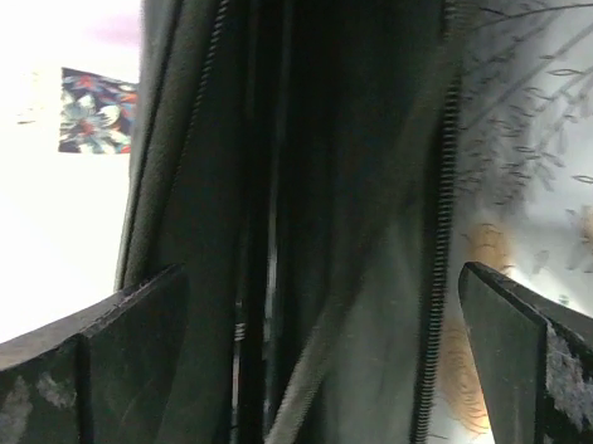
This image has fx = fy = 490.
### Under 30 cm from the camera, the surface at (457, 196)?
Yes.

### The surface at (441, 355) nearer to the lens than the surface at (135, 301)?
No.

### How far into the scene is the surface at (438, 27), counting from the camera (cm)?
Around 14.0 cm.

